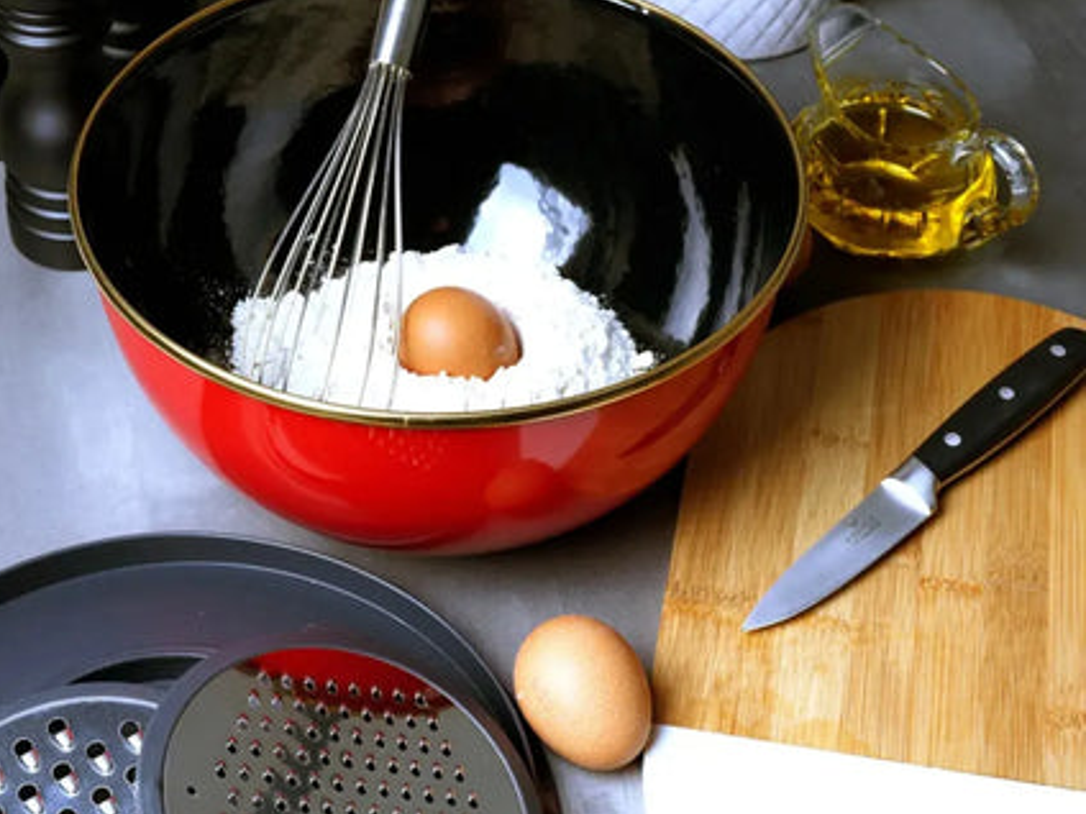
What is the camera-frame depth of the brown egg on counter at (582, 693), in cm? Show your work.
Opposite edges: (582, 615), (582, 769)
Physical span across the line of sight ≈ 6.1 cm
Apparent span = 769 - 615 = 154 px
Focal length ≈ 1630 px
Distance = focal length * physical span / apparent span = 1630 * 6.1 / 154 = 64.6 cm
